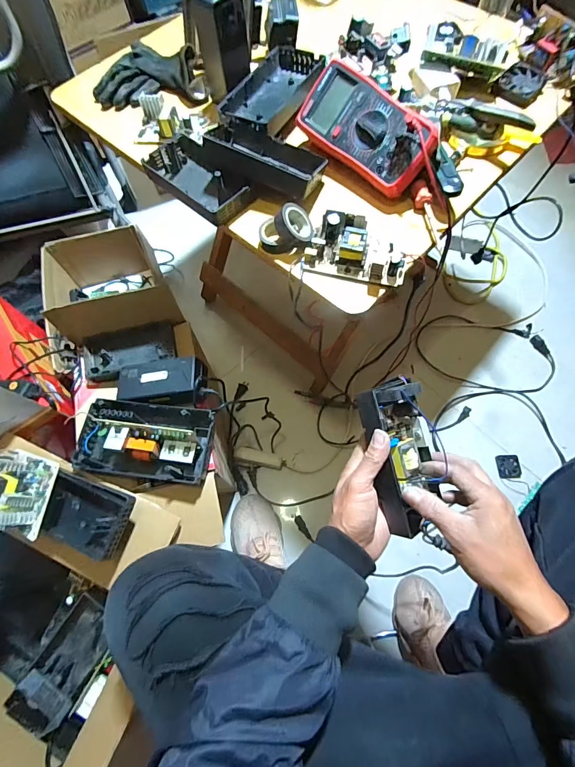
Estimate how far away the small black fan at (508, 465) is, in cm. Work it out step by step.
Endpoints: (496, 467), (520, 467)
Actual span: about 5.9 cm
Apparent span = 520 - 496 = 24 px
Focal length: about 360 px
Depth = focal length * actual span / apparent span = 360 * 5.9 / 24 = 88.5 cm
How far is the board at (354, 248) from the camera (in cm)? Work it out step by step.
Endpoints: (305, 249), (404, 271)
Actual span: about 12.3 cm
Apparent span = sqrt((404 - 305)^2 + (271 - 249)^2) = 101 px
Depth = focal length * actual span / apparent span = 360 * 12.3 / 101 = 43.8 cm
